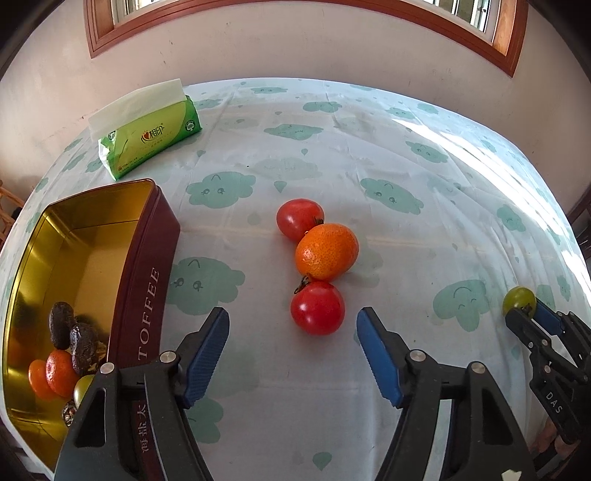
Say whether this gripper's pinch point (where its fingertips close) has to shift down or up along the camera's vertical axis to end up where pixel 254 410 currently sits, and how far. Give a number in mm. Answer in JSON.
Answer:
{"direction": "down", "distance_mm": 58}

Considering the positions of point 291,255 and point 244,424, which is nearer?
point 244,424

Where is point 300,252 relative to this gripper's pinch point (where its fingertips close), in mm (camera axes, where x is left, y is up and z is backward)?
(-4, 34, -5)

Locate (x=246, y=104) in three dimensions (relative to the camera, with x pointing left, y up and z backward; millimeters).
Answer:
(76, 238, -306)

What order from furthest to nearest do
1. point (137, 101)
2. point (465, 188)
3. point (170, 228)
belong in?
point (465, 188), point (137, 101), point (170, 228)

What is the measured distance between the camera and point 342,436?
0.100 meters

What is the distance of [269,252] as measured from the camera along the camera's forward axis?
0.541 feet

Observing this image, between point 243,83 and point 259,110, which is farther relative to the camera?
point 243,83

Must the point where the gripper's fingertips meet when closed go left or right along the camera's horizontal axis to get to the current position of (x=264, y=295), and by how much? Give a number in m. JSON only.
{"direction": "left", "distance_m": 0.019}

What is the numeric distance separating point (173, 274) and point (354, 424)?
0.161 m

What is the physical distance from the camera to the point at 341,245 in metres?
0.130

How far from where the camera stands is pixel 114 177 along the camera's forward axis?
20.4cm

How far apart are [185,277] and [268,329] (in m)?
0.071

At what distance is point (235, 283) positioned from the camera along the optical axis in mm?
152

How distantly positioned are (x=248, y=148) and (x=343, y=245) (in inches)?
6.78

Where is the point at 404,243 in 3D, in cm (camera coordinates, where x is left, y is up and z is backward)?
(-9.2, 0.7, -17.4)

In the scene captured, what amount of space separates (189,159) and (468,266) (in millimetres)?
308

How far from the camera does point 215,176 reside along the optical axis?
20.8 centimetres

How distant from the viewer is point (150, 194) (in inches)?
4.98

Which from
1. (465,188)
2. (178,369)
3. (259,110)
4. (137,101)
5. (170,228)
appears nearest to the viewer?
(178,369)

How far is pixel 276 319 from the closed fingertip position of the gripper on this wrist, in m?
0.017

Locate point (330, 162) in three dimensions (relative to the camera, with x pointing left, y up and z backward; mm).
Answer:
(-38, 92, -222)

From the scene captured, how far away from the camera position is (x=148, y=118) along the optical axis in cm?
19.3

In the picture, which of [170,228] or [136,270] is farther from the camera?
[170,228]

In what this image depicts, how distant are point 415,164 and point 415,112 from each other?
0.219 metres

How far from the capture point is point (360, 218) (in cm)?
18.5

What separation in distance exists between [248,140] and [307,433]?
0.282 meters
